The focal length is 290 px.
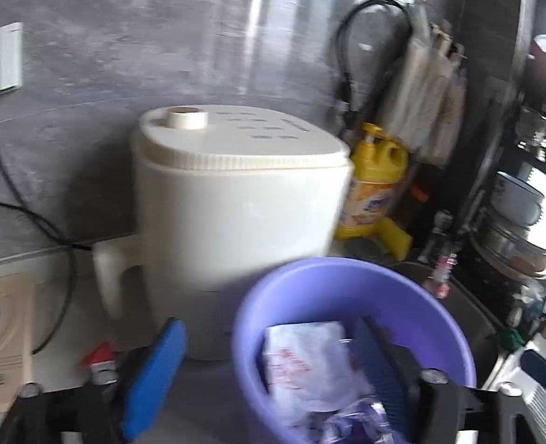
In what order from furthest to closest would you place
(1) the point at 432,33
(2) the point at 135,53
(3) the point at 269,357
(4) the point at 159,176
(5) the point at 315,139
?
(1) the point at 432,33 > (2) the point at 135,53 > (5) the point at 315,139 > (3) the point at 269,357 > (4) the point at 159,176

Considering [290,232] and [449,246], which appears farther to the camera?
[449,246]

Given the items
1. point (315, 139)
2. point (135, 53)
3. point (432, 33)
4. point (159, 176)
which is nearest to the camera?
point (159, 176)

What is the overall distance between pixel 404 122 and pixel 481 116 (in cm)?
24.5

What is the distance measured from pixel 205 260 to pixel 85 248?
0.900 ft

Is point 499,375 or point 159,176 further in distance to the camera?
point 499,375

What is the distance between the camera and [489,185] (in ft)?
1.794

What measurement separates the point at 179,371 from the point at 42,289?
0.268 metres

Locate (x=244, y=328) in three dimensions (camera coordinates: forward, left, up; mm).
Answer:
(181, 19, -70)

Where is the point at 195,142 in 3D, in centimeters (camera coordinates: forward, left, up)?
(20.3, 5.7, 6.0)

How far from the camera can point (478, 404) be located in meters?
0.057

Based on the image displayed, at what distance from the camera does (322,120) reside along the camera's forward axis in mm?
486

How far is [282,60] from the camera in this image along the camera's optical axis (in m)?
0.390

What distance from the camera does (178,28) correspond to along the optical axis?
0.964 feet

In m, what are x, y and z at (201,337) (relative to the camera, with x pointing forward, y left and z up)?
(0.279, 0.076, -0.121)

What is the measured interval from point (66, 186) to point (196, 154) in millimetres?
275

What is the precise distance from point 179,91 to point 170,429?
41.1 centimetres

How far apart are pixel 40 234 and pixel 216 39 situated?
0.378 m

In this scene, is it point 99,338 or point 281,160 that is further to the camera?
point 99,338

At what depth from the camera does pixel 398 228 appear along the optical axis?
0.567 metres

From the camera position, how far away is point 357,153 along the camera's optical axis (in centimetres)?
50.2

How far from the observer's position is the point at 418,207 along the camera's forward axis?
64.0 cm

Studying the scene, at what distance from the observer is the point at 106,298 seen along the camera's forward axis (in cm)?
28.7
